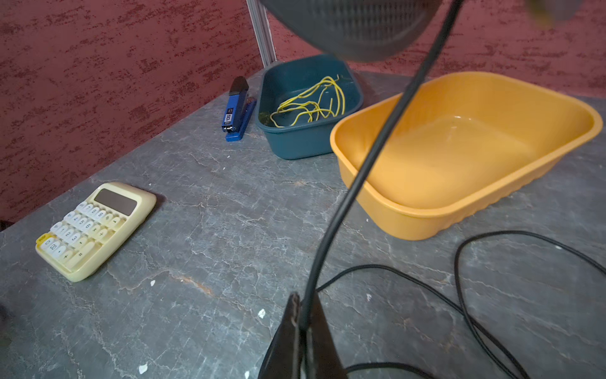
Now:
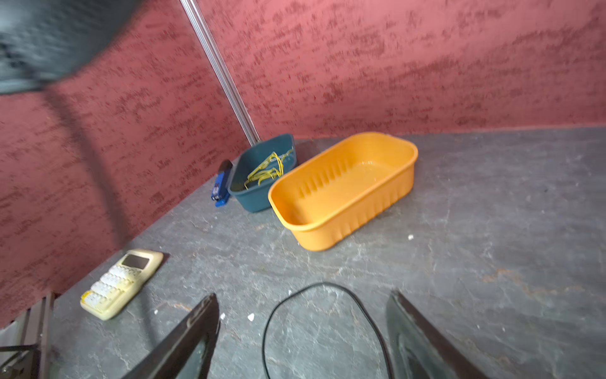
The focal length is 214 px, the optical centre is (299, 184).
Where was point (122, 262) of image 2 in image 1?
[96, 198]
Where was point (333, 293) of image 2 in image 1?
[446, 314]
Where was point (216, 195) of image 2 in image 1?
[230, 125]
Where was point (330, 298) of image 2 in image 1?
[442, 322]
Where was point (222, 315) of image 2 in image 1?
[262, 313]
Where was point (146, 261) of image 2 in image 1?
[132, 203]
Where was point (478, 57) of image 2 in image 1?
out of view
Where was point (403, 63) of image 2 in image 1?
out of view
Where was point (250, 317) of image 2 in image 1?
hidden
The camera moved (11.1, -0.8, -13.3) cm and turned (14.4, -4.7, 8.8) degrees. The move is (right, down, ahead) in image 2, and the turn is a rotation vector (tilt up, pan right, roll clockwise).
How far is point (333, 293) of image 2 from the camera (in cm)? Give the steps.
Match in image 1: (446, 314)
Lens distortion: small, but non-square pixels can throw off triangulation
Depth ~ 27.4 cm
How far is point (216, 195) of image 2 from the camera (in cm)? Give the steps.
Match in image 1: (230, 125)
Lens distortion: small
With the camera's turn undone = (230, 125) rotated by (-14.4, 4.7, -8.8) degrees = (247, 190)
Parallax in x = 247 - 216 = 31 px
Pixels from centre = 247 - 299 = -52 px
Depth = (focal length * move right - pixels from centre * move ahead) / parallax = (214 * 11.1 - (-52) * (-13.3)) / 31 = (2375.4 - 691.6) / 31 = 1683.8 / 31 = 54.3 cm
